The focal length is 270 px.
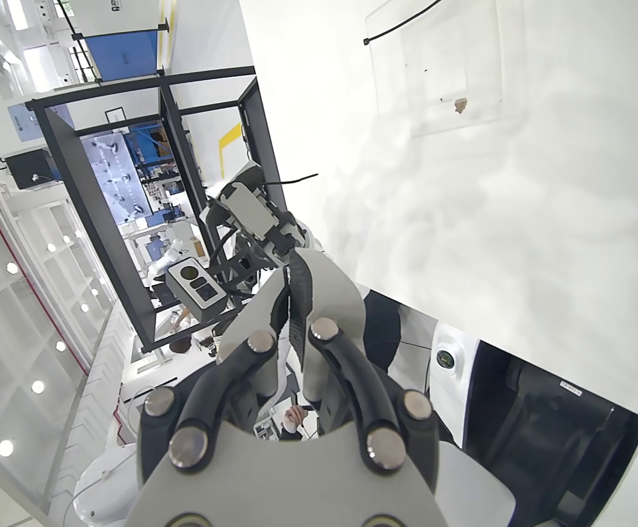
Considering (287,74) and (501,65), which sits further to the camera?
(287,74)

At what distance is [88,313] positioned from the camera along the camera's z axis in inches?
161.52

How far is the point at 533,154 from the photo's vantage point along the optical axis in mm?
206

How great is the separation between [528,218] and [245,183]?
0.233 meters

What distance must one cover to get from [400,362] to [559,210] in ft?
4.014

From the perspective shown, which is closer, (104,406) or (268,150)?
(268,150)

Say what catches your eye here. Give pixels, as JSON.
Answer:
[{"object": "clear sheet", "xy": [483, 44]}]

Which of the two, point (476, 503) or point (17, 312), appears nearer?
point (476, 503)

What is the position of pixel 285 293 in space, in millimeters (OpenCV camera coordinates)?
(-14, 13, 108)

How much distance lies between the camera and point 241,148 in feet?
7.341

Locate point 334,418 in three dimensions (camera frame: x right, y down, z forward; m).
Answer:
(0.004, 0.047, 0.082)

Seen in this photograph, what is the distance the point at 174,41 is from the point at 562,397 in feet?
13.726

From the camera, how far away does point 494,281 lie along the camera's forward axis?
276 mm

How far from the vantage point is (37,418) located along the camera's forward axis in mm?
2736

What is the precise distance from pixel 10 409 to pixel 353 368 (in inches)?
171.98

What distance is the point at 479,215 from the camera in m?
0.262

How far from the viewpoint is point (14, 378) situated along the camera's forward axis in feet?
8.592

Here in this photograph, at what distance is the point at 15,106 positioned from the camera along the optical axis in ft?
8.244
